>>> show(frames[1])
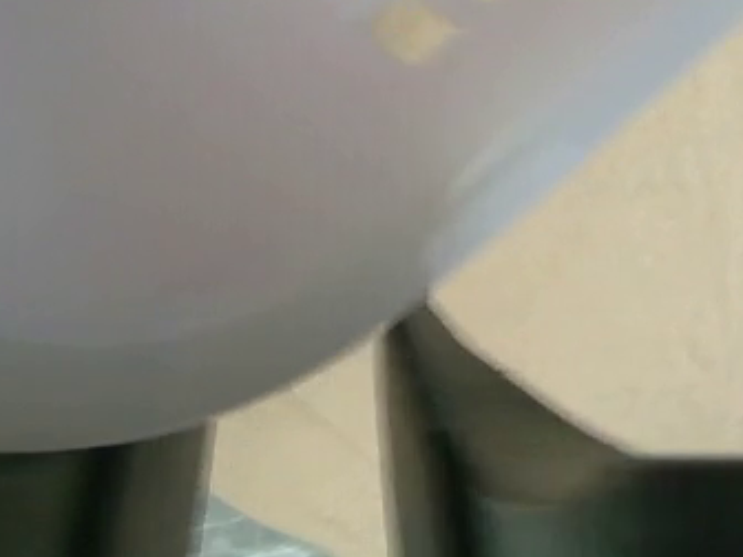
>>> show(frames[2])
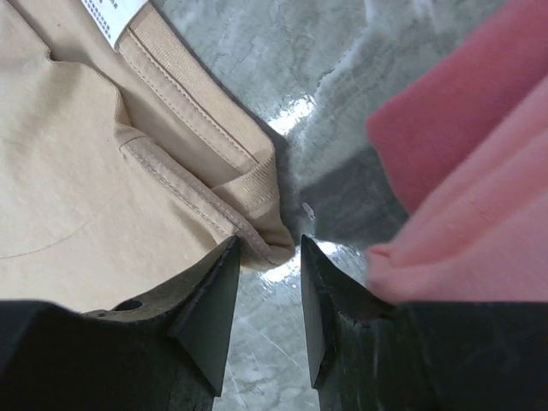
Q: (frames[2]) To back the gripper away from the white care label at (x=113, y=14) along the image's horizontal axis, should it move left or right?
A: right
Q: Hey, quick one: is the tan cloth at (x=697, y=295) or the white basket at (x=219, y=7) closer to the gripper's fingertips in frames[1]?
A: white basket
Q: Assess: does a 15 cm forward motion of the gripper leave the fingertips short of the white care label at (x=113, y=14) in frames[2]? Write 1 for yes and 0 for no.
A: 0
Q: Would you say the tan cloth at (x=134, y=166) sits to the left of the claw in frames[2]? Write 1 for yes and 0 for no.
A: 1
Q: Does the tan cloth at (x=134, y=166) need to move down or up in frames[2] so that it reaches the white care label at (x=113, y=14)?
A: up
